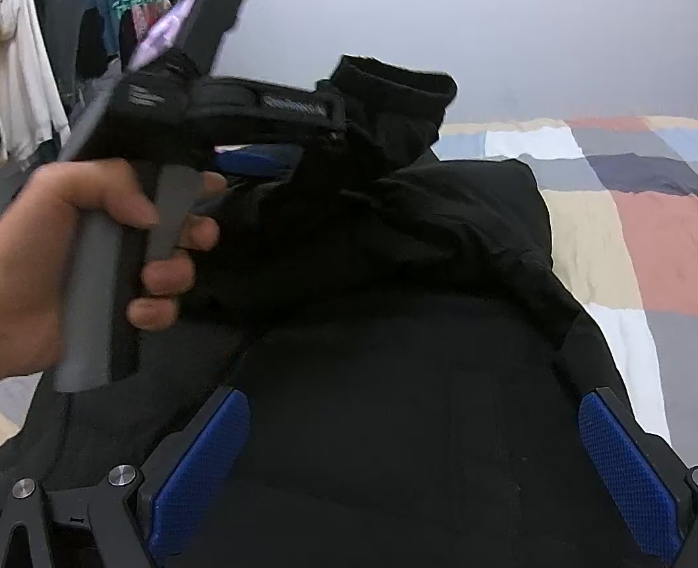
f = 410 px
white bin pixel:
No white bin in this image.
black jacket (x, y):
[413, 374]
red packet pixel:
Not in the image.
